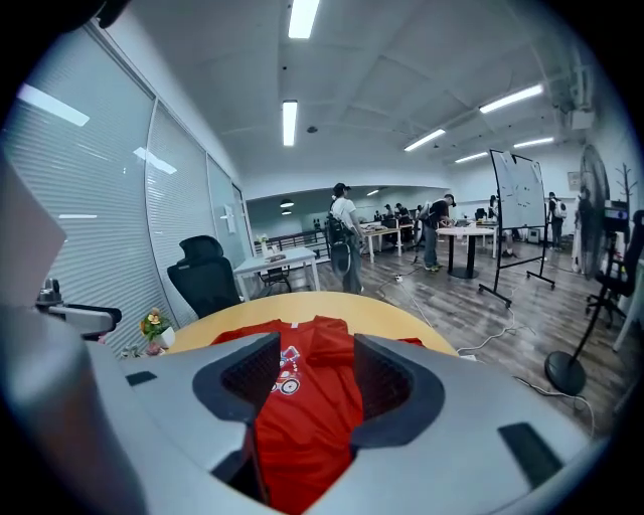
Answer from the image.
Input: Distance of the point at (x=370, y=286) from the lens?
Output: From the viewpoint of this photo, the point at (x=370, y=286) is 94.3 in away.
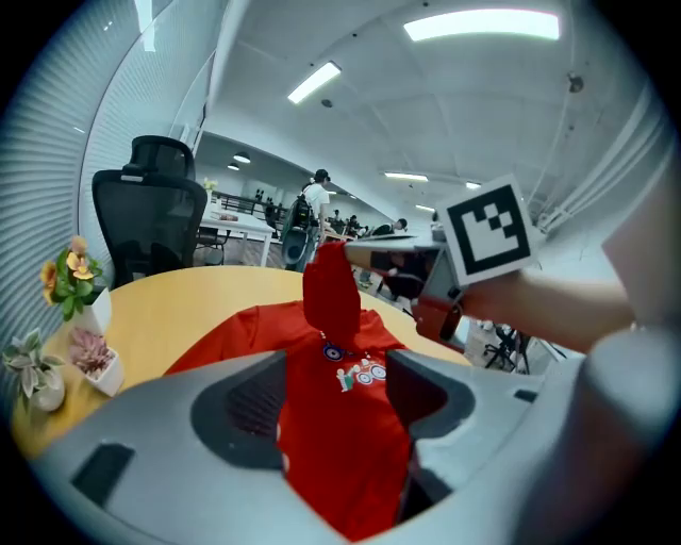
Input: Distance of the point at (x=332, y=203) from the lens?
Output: From the viewpoint of this photo, the point at (x=332, y=203) is 205.0 in away.
